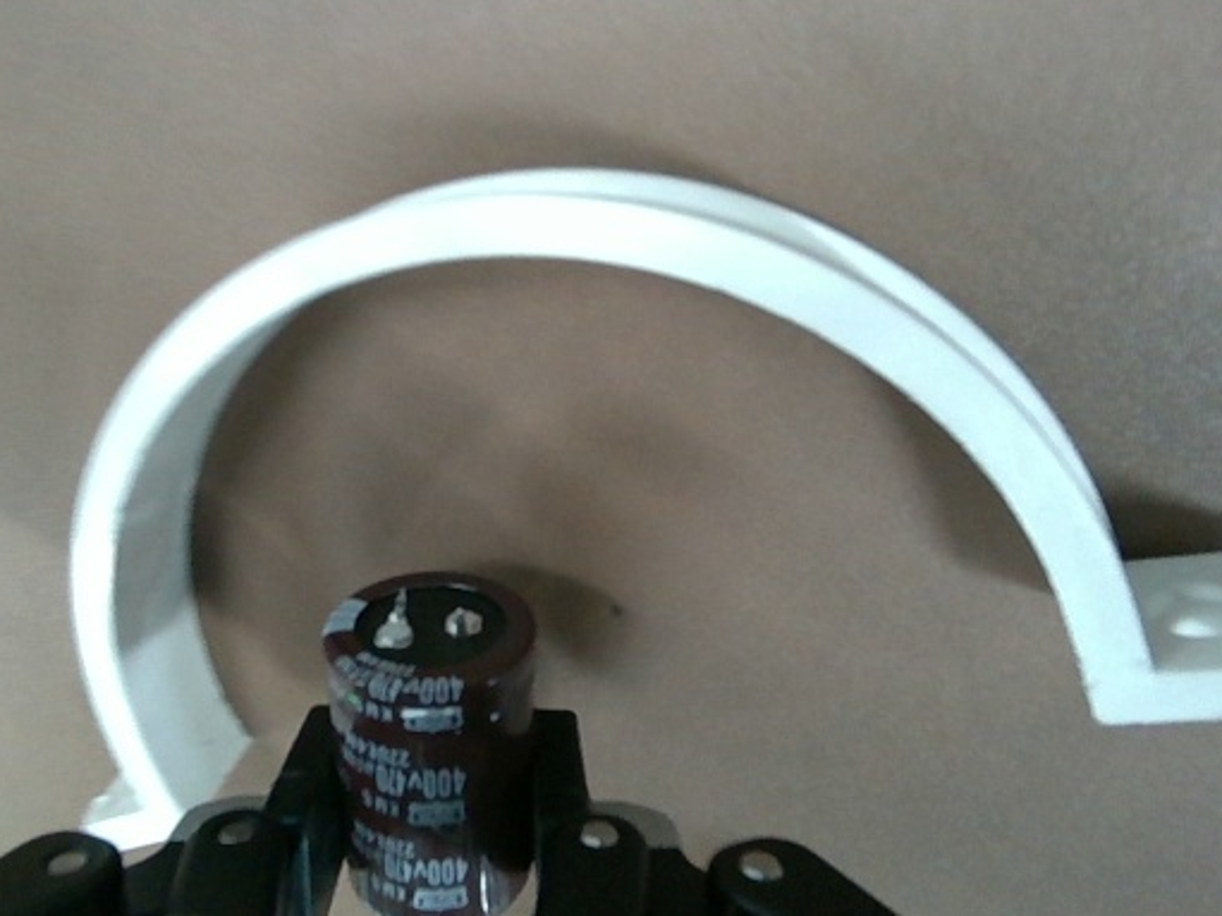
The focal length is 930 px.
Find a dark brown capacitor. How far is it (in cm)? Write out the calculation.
Position in the image: (424, 742)
Endpoints: (338, 752), (529, 752)
Apparent span = 529 - 338 = 191 px
Actual span ~ 2.8 cm
Distance = focal length * actual span / apparent span = 930 * 2.8 / 191 = 13.6 cm
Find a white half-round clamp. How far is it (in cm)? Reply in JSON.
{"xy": [682, 228], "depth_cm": 10.4}
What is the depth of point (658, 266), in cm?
10.6
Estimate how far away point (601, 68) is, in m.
0.120
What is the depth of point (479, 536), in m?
0.155
